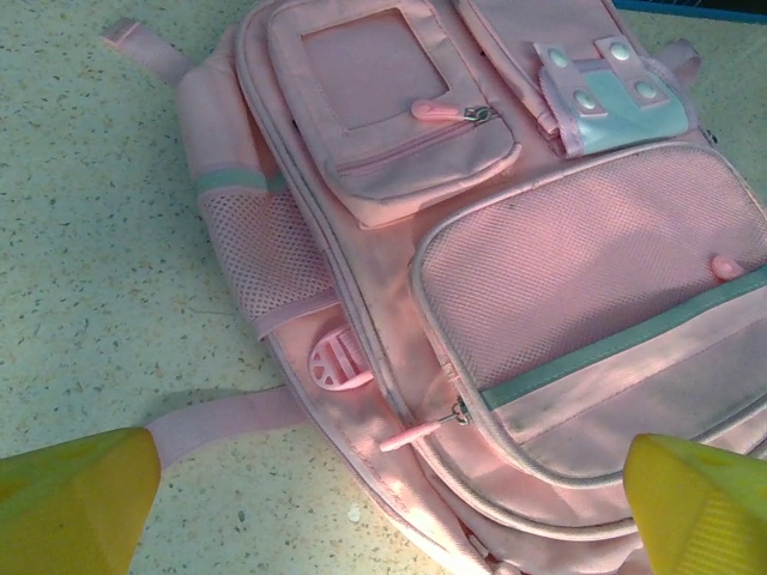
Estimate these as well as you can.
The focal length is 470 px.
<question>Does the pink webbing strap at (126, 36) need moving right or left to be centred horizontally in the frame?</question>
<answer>right</answer>
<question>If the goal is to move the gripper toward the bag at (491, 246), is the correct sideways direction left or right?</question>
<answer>right</answer>
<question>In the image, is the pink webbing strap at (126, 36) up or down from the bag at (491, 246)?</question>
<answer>up</answer>
